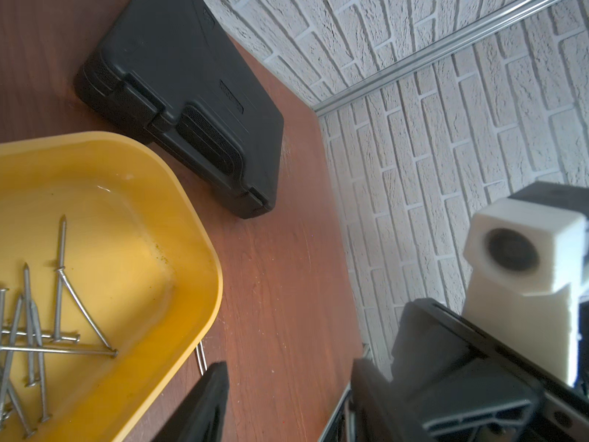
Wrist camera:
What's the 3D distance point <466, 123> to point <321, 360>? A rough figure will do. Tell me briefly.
26 in

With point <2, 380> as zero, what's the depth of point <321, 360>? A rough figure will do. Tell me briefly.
Roughly 14 in farther from the camera.

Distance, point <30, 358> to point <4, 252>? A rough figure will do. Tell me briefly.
approx 3 in

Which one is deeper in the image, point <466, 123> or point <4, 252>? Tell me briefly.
Point <466, 123> is the farther one.

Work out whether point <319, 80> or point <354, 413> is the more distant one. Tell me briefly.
I think point <319, 80>.

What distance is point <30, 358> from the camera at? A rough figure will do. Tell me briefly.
Roughly 6 in.

